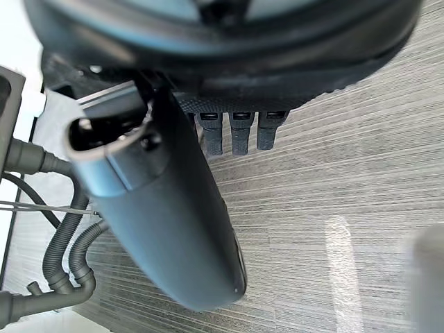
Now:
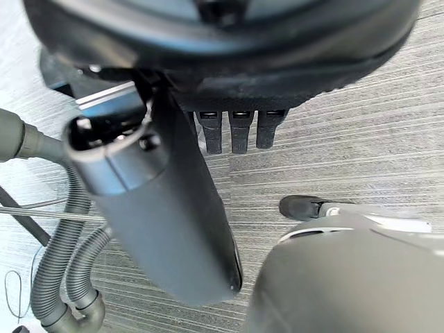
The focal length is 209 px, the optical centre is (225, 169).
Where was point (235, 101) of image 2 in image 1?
on the gripper
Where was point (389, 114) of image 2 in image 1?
[323, 129]
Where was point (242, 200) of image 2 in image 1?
hidden
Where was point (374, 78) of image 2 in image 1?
[312, 100]
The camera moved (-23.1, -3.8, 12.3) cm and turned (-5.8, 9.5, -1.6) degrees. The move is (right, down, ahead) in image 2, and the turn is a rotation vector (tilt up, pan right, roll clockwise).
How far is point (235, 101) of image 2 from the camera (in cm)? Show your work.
In image 1: it moves with the camera, so can't triangulate
Depth by eye ~ 8.5 cm
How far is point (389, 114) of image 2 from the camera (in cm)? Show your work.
In image 1: (323, 129)
Lens distortion: small
Without the rotation = (323, 129) rotated by (5.8, -9.5, 1.6) degrees = (286, 112)
Shift in x = 286 - 389 = -103 px
Pixels from centre = 286 - 225 = 61 px
Depth = (focal length * move right - pixels from centre * move ahead) / shift = (209 * (-23.1) - 61 * 12.3) / (-103) = (-4827.9 - 750.3) / (-103) = -5578.2 / (-103) = 54.2 cm
